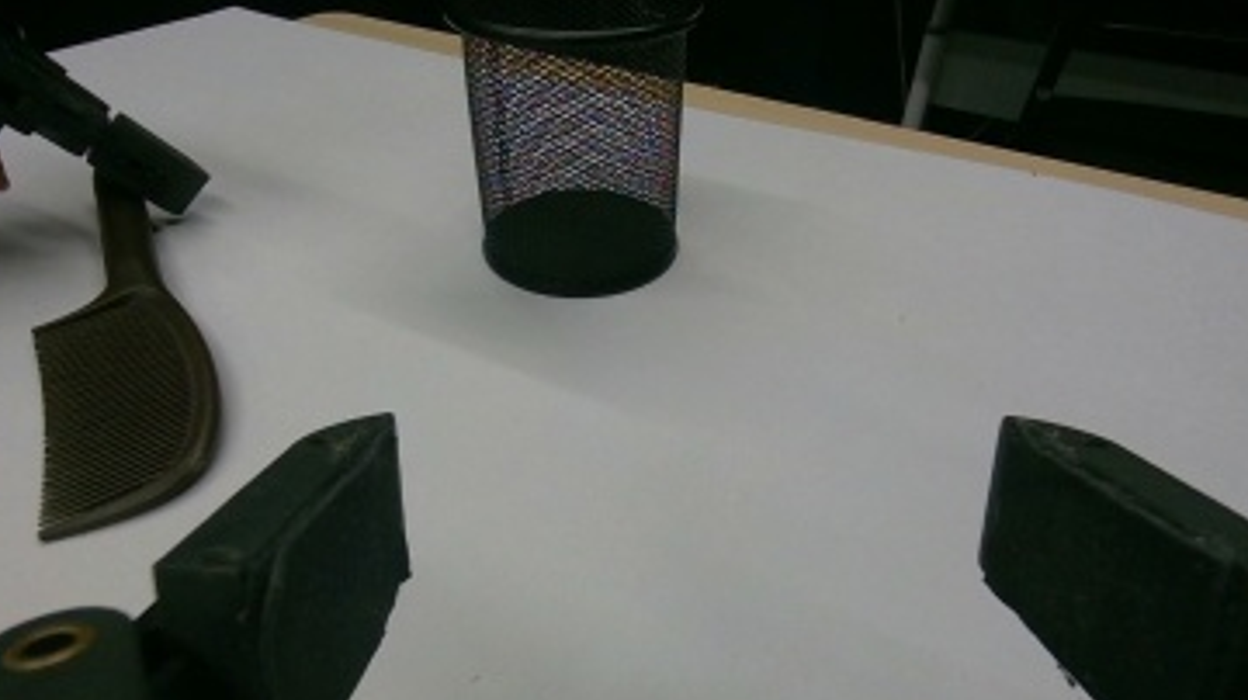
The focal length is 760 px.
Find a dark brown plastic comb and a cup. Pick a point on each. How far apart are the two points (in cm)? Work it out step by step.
Dark brown plastic comb: at (130, 382), depth ~ 24.4 cm
Cup: at (573, 53), depth ~ 23.4 cm
Difference in the image plane ~ 17.8 cm
Depth difference = 24.4 - 23.4 = 1.0 cm
Straight-line distance = sqrt(difference in the image plane**2 + depth difference**2) = sqrt(17.8**2 + 1.0**2) = 17.8 cm
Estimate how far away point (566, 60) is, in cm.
23.6
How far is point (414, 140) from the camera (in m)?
0.41
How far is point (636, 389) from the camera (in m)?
0.26
